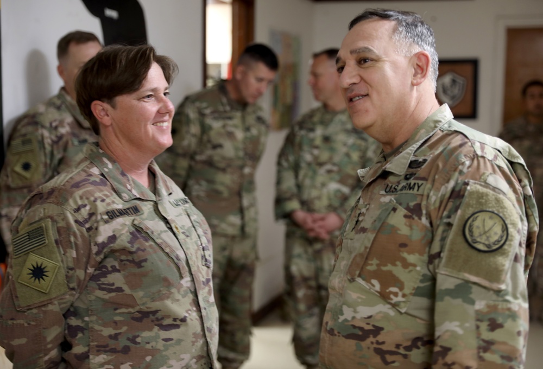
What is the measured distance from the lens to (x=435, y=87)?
4.69 ft

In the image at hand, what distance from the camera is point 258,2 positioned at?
414cm

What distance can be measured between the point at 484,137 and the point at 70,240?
1029 millimetres

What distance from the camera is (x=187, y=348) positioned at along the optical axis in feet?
4.96

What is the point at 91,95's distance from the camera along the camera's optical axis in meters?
1.57

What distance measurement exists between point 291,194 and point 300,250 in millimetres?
344

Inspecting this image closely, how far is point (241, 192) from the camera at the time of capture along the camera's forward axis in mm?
3150

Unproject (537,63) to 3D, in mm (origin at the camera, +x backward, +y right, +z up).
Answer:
(-5371, 2640, 1200)

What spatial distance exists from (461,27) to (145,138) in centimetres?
467

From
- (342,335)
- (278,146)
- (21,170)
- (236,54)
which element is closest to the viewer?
(342,335)

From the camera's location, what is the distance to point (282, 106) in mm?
4805

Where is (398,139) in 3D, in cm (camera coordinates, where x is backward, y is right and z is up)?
(-141, 33, 12)

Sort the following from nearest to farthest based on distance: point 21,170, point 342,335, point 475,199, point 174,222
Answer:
point 475,199
point 342,335
point 174,222
point 21,170

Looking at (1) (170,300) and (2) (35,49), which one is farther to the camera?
(2) (35,49)

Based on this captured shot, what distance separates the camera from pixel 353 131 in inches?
126

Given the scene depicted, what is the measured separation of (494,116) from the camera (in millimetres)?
5402

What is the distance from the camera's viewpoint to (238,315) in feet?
10.5

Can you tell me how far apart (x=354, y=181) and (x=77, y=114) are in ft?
5.33

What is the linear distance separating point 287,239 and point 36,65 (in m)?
1.72

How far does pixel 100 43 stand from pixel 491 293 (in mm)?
2062

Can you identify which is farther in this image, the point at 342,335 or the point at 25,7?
the point at 25,7

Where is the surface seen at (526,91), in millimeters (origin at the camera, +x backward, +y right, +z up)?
(-4801, 2264, 827)

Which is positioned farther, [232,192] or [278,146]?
[278,146]
